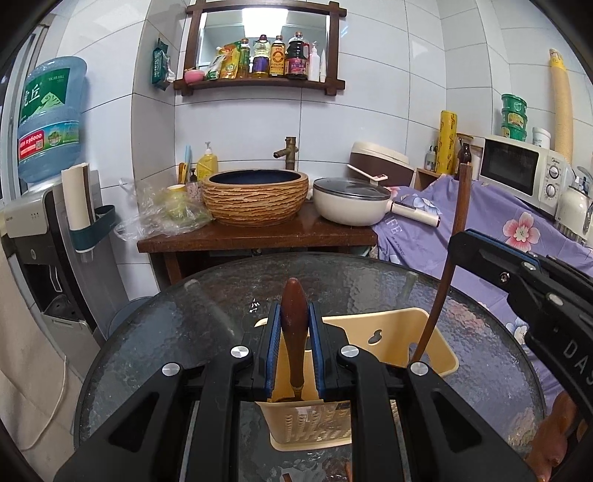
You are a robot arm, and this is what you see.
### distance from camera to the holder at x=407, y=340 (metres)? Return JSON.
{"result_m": 0.178}

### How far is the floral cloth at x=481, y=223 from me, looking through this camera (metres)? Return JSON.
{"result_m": 0.679}

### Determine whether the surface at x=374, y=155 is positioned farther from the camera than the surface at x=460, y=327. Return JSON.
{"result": true}

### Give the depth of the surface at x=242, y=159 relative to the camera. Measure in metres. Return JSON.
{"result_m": 0.977}

